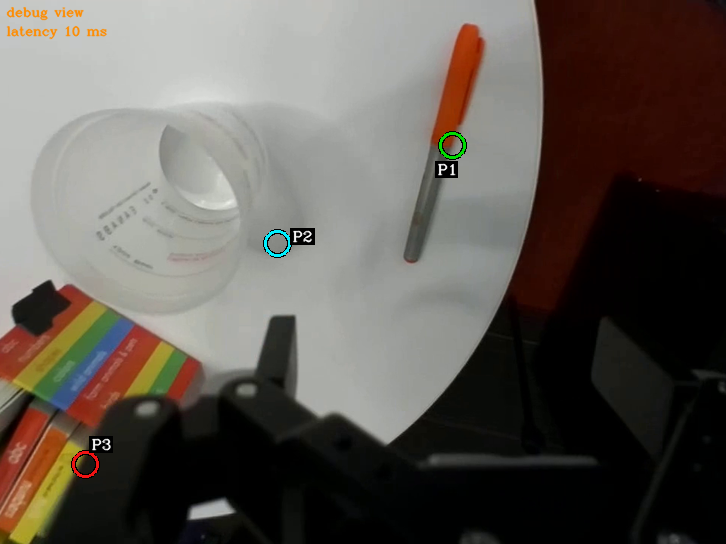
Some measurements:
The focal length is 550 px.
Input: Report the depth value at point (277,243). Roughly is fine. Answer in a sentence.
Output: It's 14 inches away.
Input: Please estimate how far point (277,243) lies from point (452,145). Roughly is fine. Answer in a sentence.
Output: It's about 5 inches.
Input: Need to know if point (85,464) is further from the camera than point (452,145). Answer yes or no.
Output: No
